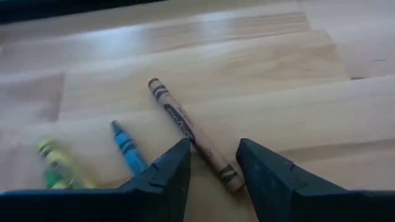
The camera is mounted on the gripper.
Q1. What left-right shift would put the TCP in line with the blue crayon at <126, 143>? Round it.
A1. 5 cm left.

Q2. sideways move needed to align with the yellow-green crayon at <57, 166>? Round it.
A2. 8 cm left.

